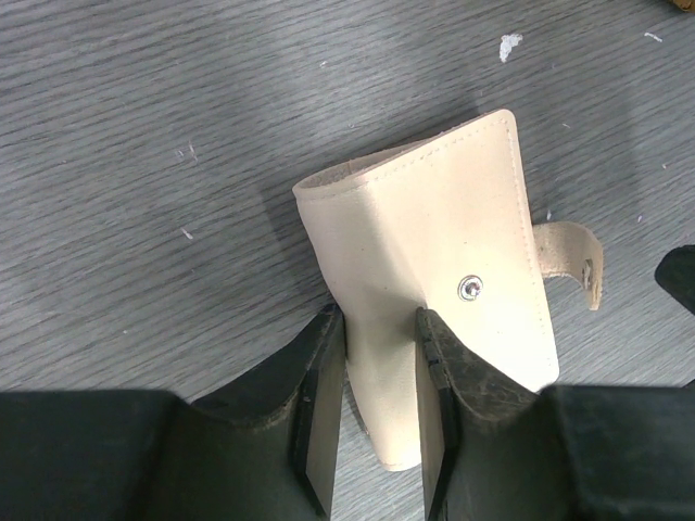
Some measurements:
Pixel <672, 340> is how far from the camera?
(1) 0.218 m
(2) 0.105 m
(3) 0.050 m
1

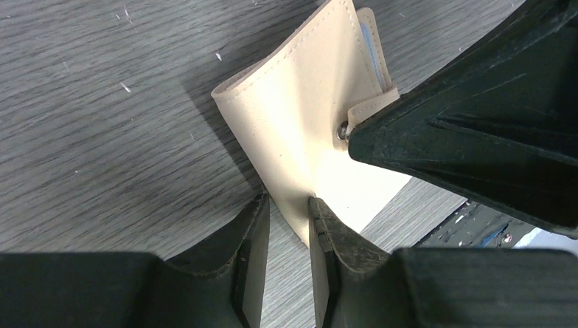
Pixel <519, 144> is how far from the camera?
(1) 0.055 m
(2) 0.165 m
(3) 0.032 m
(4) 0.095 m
4

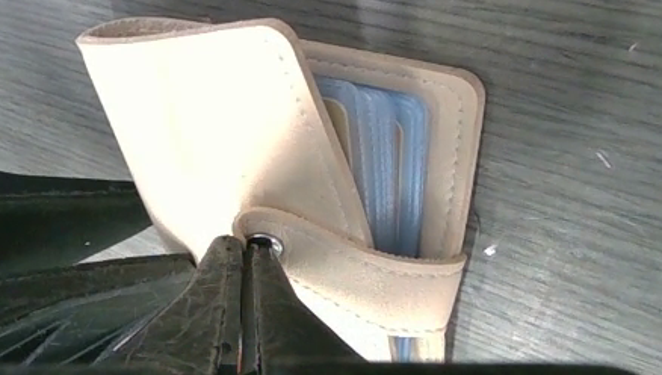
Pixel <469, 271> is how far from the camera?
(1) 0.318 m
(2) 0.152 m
2

